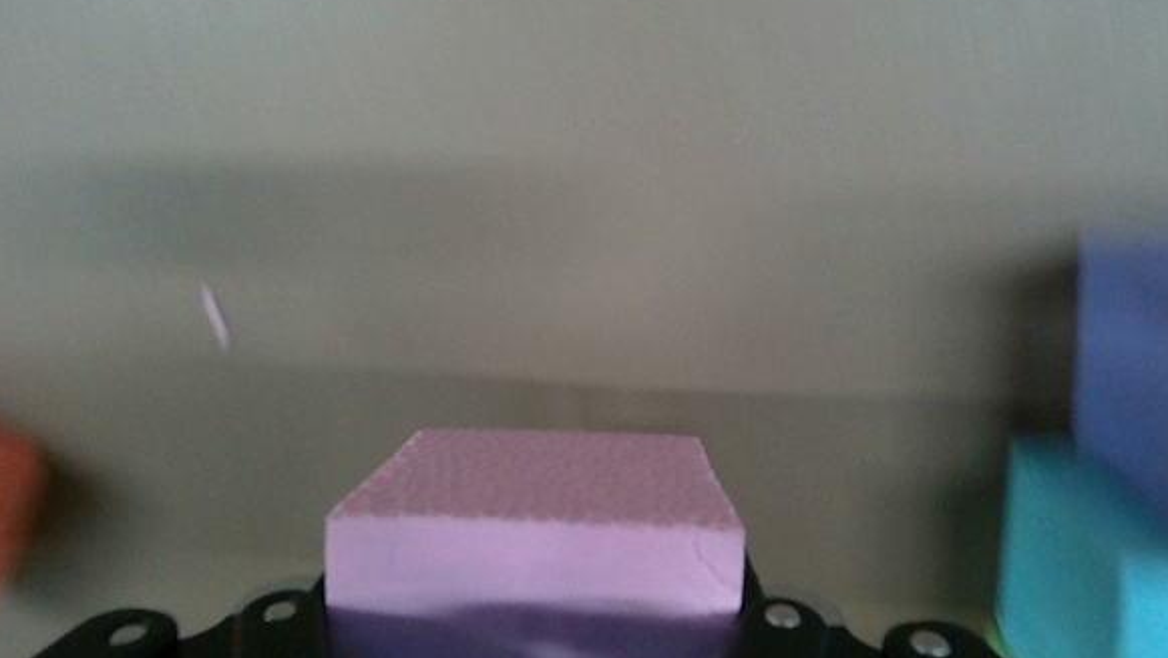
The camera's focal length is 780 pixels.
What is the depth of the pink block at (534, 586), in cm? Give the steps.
Actual size ≈ 6.0 cm
Edges: (326, 586), (740, 586)
Size in pixels = 740 − 326 = 414 px
Depth = focal length × actual size ÷ size in pixels = 780 × 6.0 ÷ 414 = 11.3 cm
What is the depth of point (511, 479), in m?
0.130
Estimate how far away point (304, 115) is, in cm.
21.3
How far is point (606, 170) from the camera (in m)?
0.208
